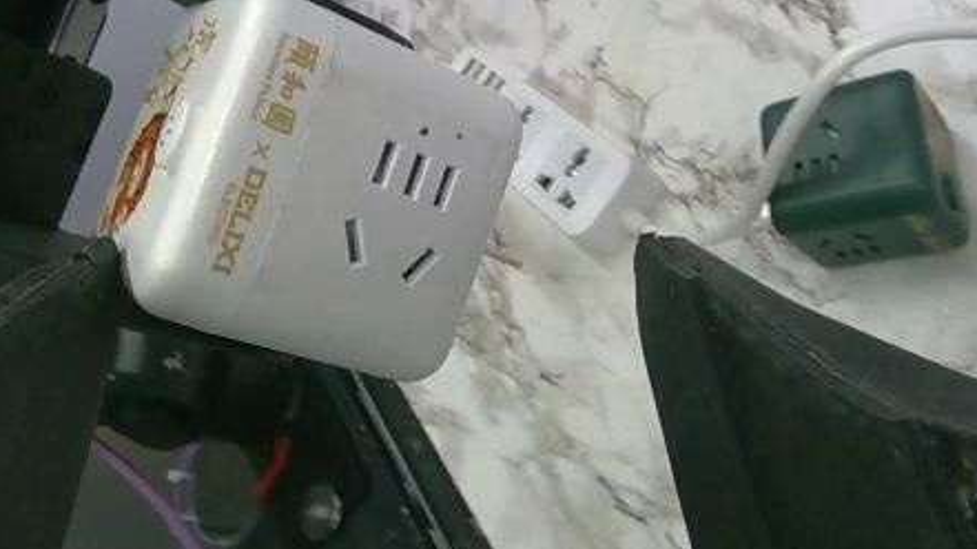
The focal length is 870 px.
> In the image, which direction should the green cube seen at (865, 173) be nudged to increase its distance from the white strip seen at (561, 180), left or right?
right
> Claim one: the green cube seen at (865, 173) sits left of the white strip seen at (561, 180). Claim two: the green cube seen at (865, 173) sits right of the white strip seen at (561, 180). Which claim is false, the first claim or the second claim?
the first claim
